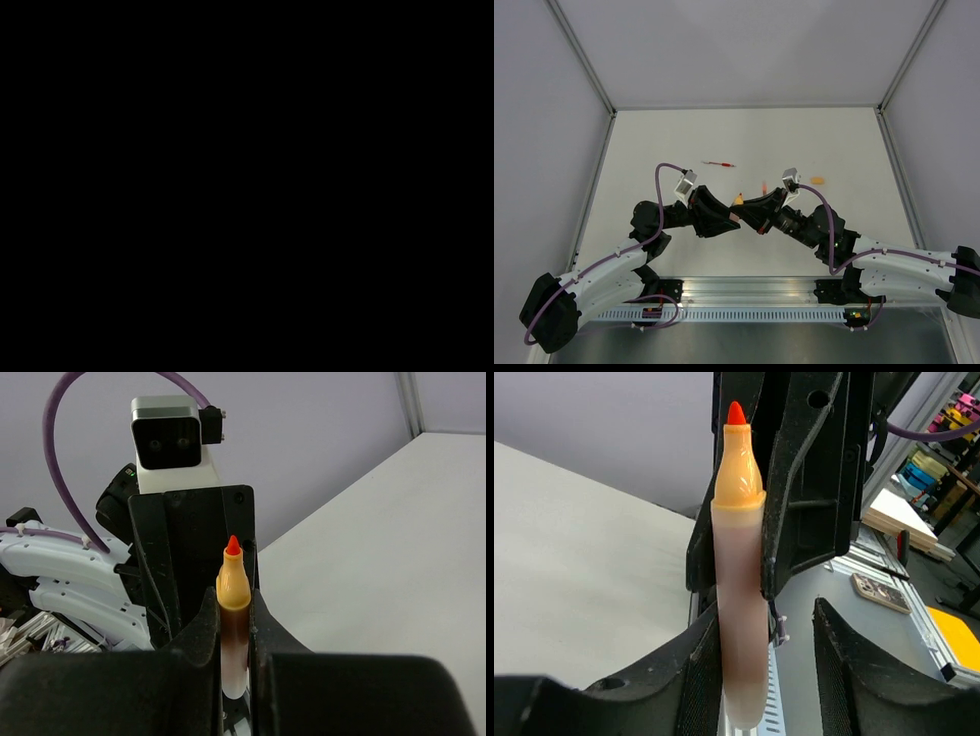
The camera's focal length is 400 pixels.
Q1. Moving forward 4.2 cm along where it's aimed, does the hand stay short of the red nib at pixel (735,414)? Write 1 for yes and 0 for no.
A1. 0

Q2. Q: lateral offset of the red nib at pixel (735,414) from the end effector's fingertips. Measure in cm.
A2. left 0.8

